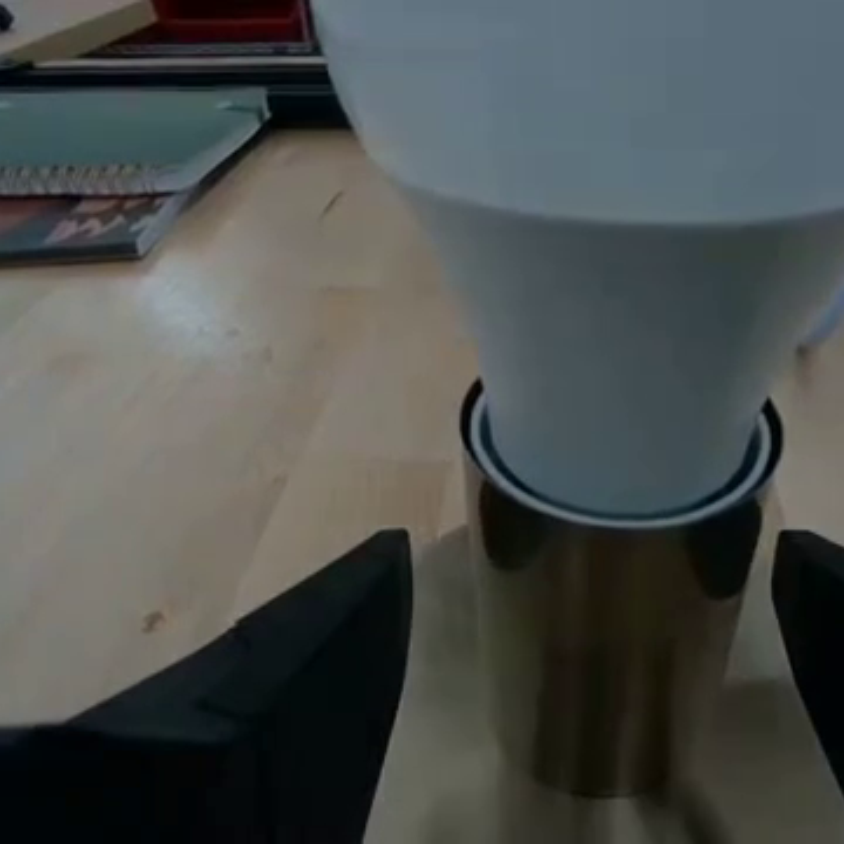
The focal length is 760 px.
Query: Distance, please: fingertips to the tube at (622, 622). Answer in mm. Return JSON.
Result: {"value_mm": 10}
